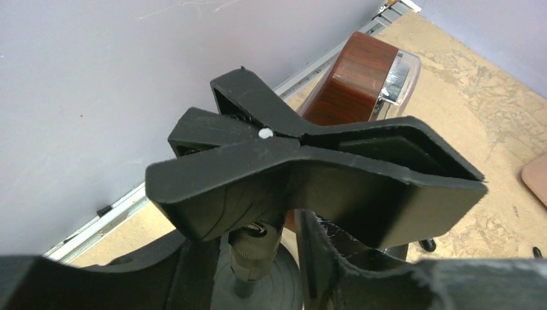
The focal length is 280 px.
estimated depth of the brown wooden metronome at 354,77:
0.124 m
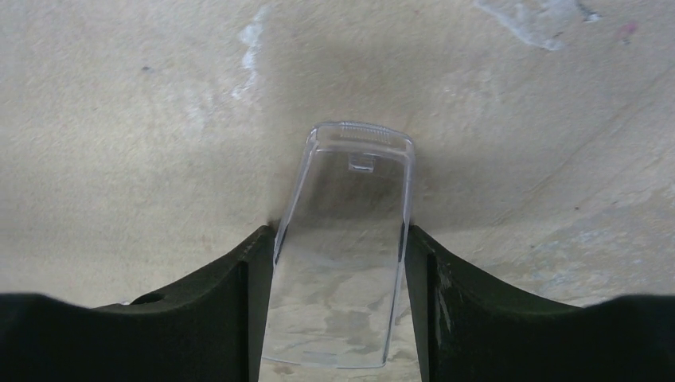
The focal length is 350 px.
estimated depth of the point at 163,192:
0.140 m
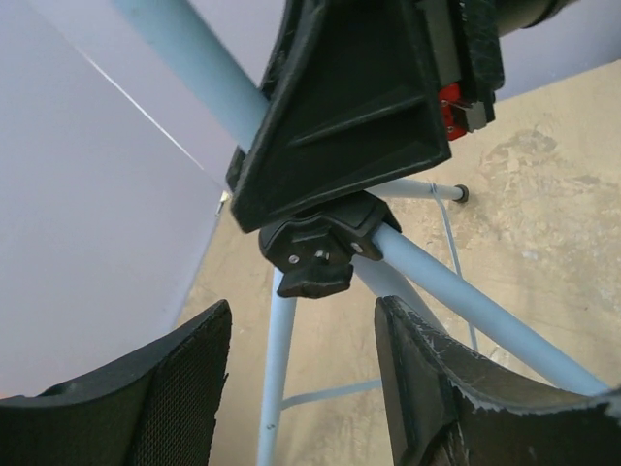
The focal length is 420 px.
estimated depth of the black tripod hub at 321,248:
0.168 m
